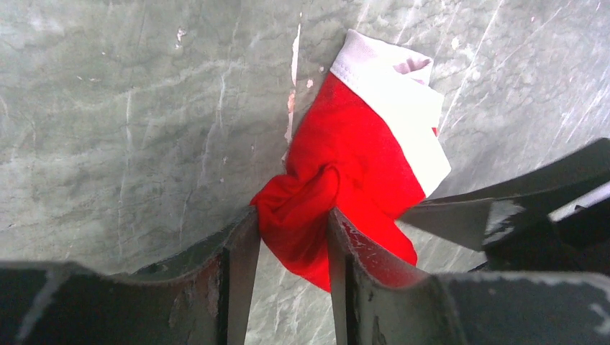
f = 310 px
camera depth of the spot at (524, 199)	0.178 m
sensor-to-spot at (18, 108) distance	0.091 m
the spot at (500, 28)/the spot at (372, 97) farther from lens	the spot at (500, 28)
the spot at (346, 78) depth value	0.149 m
